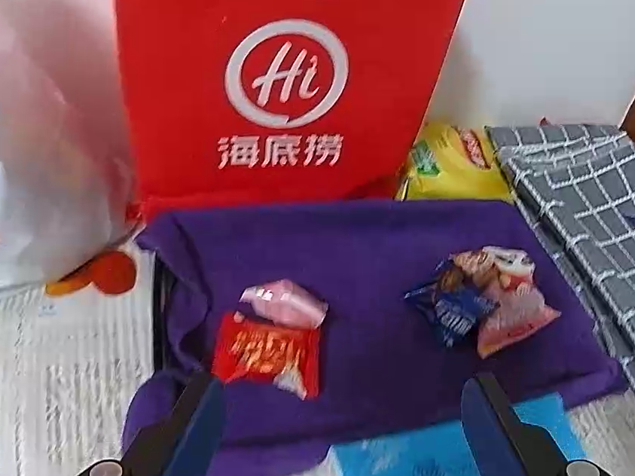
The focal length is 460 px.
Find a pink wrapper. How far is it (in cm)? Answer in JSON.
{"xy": [282, 302], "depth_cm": 29.6}
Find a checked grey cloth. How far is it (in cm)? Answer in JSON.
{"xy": [584, 186], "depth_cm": 48.7}
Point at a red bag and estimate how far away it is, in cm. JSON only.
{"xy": [286, 29], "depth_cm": 27.0}
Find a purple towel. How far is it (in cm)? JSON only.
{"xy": [387, 373], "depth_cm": 32.7}
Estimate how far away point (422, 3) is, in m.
0.274
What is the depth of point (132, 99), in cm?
27.4
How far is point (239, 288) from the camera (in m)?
0.356
